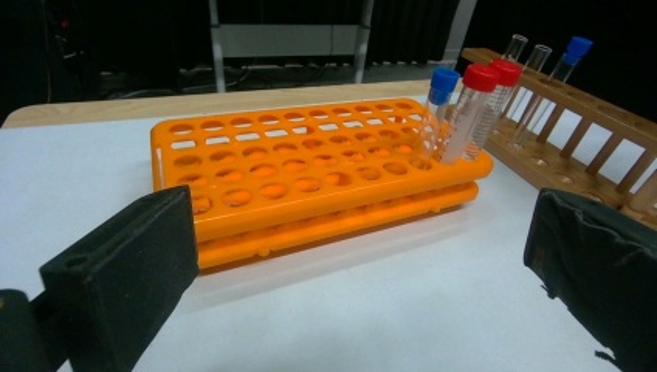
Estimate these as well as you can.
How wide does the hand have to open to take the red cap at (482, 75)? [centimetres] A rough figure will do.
roughly 2 centimetres
